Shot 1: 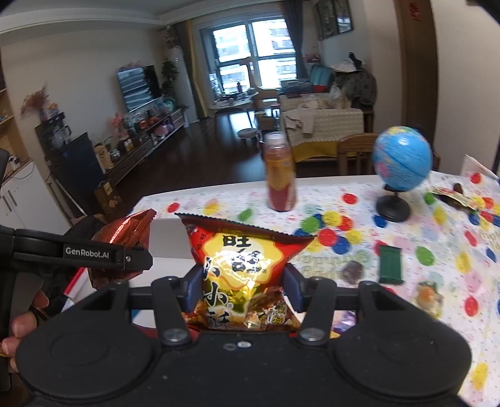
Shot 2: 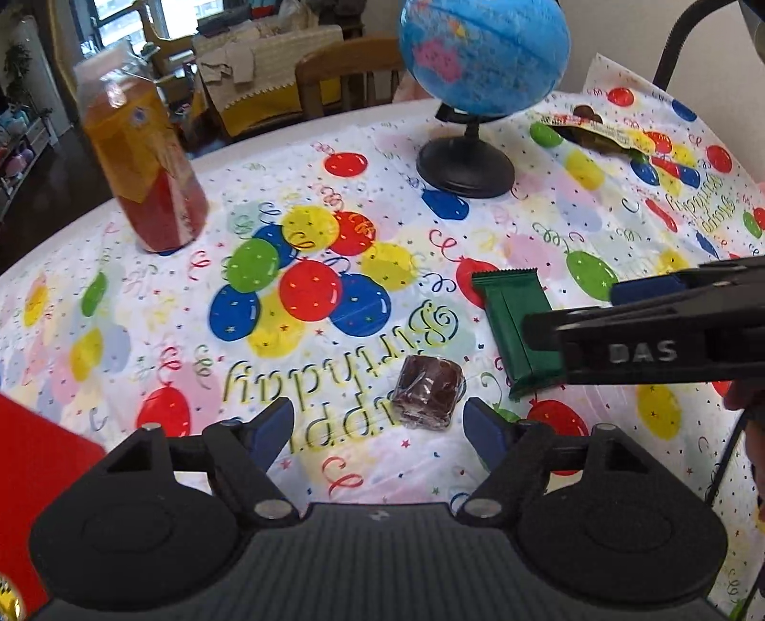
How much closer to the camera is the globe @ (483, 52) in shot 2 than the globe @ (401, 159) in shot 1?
19.1 cm

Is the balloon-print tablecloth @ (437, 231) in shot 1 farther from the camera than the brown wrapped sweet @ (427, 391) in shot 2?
Yes

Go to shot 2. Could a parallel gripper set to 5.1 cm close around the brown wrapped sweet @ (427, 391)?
Yes

